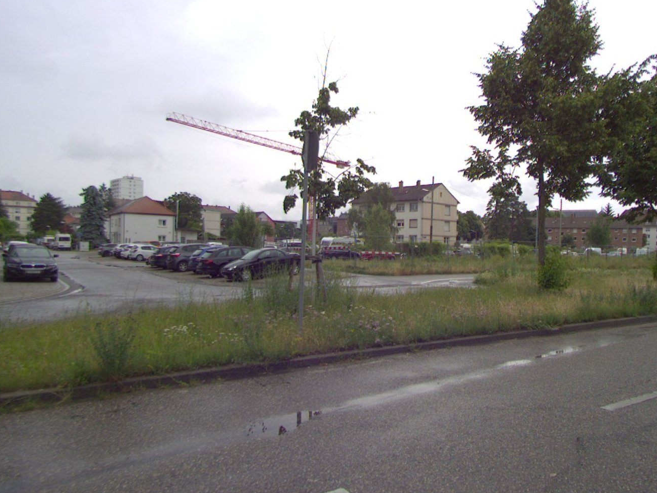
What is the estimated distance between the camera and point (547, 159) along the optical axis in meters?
16.1

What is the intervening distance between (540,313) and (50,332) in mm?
8367

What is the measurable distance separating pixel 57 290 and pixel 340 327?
1409 cm

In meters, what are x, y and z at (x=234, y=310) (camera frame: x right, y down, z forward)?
(-1.55, 1.01, 8.35)

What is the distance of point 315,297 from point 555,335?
15.1 feet

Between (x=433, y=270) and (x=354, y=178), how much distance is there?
16.7 meters

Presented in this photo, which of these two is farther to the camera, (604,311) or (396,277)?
(396,277)

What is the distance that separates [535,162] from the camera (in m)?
18.3

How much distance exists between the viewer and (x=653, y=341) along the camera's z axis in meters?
8.46

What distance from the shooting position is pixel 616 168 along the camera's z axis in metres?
23.2

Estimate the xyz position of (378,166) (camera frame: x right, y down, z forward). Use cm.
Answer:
(107, -163, 1059)

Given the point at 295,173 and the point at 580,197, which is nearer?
the point at 295,173

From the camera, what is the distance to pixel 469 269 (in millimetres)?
28346

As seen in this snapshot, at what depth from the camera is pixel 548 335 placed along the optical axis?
901 cm

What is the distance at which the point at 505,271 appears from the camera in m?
20.7

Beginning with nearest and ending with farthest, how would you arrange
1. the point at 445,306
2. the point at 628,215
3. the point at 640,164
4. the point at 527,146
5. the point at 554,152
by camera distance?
the point at 445,306, the point at 554,152, the point at 527,146, the point at 640,164, the point at 628,215

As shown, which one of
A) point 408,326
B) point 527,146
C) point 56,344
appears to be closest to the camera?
point 56,344

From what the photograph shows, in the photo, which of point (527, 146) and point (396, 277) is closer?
point (527, 146)

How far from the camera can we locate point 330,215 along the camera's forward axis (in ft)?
35.1

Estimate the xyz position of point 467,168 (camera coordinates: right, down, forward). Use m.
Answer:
(4.70, -2.52, 16.63)

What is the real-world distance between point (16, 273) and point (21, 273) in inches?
5.8

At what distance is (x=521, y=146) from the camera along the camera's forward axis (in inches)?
657

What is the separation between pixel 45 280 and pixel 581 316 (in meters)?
21.0
